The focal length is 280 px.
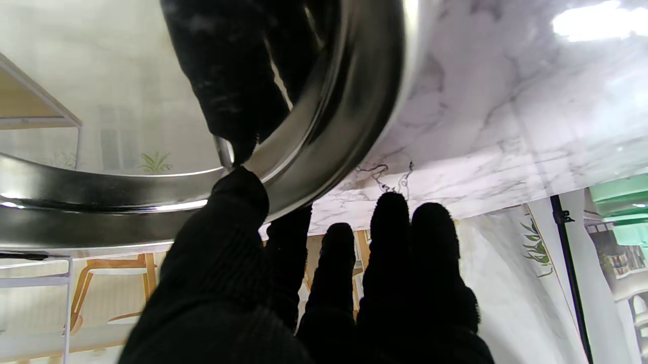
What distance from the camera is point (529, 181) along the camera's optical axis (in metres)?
0.233

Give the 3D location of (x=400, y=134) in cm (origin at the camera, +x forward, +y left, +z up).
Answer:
(10.6, -3.1, 2.2)

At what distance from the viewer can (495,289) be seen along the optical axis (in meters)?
0.795

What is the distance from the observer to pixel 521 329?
2.469 feet

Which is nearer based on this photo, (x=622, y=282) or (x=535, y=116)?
(x=535, y=116)

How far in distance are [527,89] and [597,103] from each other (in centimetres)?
4.1

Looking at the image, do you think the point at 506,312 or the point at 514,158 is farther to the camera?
the point at 506,312

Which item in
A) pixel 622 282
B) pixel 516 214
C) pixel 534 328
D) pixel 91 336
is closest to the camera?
pixel 91 336

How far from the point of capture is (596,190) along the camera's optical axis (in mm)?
314

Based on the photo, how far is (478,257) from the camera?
81.8 cm

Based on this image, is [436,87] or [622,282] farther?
[622,282]

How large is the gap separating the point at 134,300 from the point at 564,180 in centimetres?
84.8

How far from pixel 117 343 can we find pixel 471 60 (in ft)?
2.780

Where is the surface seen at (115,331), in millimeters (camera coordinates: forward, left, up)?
(643, 478, -326)

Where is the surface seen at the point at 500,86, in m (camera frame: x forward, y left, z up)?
(0.080, -0.054, 0.031)

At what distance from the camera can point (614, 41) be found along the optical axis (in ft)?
0.216

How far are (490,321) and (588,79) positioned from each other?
901 millimetres

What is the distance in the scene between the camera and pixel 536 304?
30.11 inches

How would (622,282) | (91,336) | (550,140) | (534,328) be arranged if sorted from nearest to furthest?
(550,140), (91,336), (534,328), (622,282)

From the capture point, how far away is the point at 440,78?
0.073 metres

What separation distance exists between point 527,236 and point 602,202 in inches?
23.68

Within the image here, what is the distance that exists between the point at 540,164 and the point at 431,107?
142mm

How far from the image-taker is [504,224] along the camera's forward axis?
83.1cm
